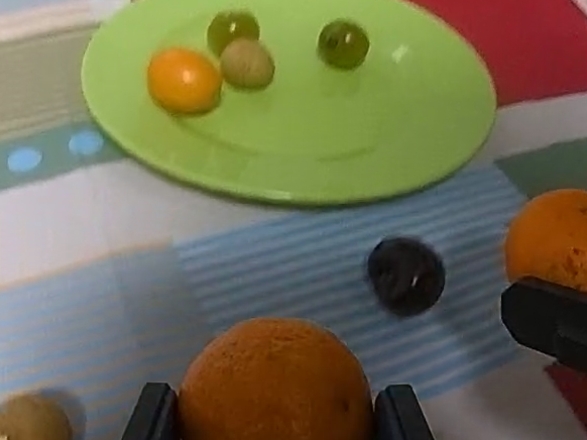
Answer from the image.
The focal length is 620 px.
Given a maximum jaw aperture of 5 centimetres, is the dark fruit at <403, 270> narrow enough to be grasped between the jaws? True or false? true
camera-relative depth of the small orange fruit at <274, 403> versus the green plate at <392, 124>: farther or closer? closer
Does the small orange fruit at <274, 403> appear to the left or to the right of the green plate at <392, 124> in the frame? left
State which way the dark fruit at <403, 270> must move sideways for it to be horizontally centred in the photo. left
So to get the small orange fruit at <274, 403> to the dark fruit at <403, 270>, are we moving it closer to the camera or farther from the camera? farther
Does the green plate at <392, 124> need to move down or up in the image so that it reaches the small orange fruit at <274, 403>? down
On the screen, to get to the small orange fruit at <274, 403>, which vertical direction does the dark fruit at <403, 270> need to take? down
